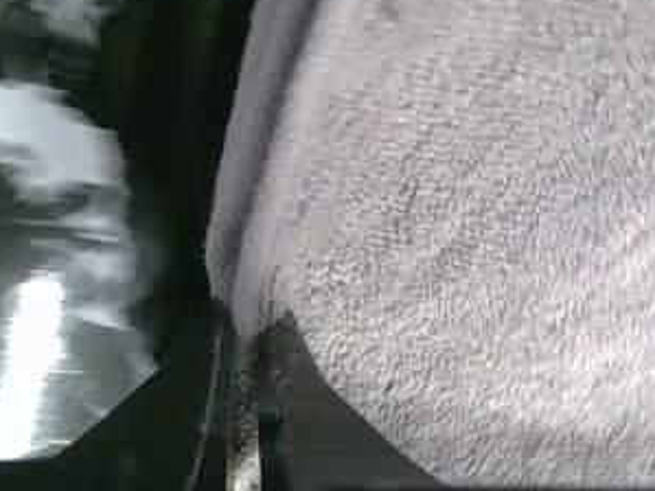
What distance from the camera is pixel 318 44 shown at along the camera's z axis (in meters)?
0.124

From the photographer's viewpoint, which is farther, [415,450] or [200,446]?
[415,450]

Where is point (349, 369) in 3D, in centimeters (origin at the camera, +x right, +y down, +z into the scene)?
(0.4, 2.3, 16.2)

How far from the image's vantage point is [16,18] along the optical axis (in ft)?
0.360

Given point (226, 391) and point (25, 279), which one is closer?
point (226, 391)

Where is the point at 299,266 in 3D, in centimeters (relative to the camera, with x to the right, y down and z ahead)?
(-0.5, 0.3, 14.6)

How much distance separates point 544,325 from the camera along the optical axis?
0.173 metres

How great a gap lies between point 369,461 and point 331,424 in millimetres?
11

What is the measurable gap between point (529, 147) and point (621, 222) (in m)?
0.029

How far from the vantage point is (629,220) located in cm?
16.5

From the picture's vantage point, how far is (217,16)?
0.119 m

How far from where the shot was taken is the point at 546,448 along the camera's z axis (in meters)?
0.193

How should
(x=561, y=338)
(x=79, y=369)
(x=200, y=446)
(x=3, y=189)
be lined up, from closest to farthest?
(x=200, y=446) < (x=3, y=189) < (x=79, y=369) < (x=561, y=338)

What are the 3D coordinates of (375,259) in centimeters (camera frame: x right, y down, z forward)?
(0.8, 0.2, 15.1)

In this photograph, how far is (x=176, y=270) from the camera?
0.147m

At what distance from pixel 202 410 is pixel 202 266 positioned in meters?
0.055

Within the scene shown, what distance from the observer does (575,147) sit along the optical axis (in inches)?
5.97

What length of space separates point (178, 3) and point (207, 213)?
0.038m

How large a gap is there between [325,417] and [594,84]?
0.082 metres

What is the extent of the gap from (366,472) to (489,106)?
78 mm

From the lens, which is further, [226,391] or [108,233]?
[108,233]

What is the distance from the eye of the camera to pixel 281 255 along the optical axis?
0.471ft

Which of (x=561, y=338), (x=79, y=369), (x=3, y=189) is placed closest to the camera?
(x=3, y=189)
